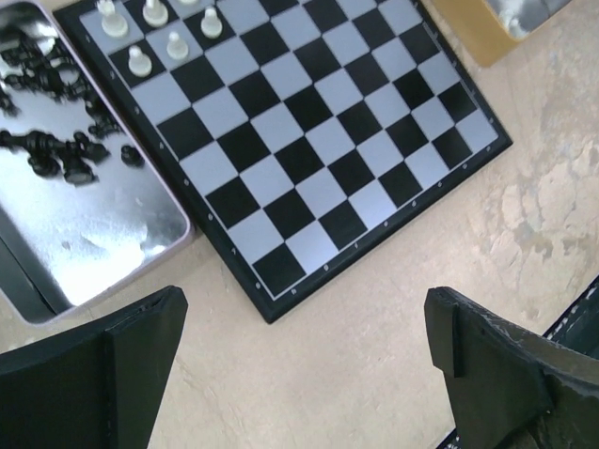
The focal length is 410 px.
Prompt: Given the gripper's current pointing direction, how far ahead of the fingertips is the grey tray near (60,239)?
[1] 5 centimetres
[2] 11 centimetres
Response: [2]

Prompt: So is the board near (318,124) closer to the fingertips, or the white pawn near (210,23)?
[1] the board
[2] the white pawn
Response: [1]

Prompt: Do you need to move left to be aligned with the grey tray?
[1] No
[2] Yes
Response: [2]

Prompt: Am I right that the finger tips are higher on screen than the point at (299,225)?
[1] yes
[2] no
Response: [2]

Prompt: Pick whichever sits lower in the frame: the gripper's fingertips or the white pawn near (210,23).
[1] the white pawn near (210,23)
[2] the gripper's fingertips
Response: [2]

